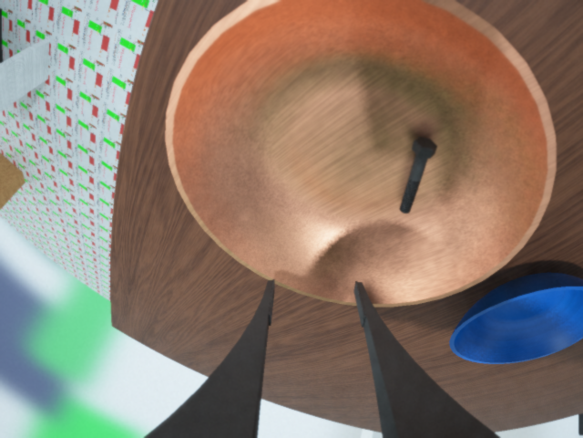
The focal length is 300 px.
1. Estimate the true distance between the bowl at (x=340, y=135) and the bolt at (x=422, y=154). [centimeters] Answer in JSON.
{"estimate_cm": 3.1}
2. I'd like to know the distance between point (x=117, y=78) and point (x=286, y=6). [centimeters] Answer in JSON.
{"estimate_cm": 136.1}
3. I need to know: is point (x=294, y=347) nearer the camera than the bowl at (x=340, y=135) is? Answer in JSON.
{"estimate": false}
4. At what distance from the camera does the bolt at (x=422, y=154) appear in centimeters? Answer in JSON.
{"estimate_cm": 9.7}
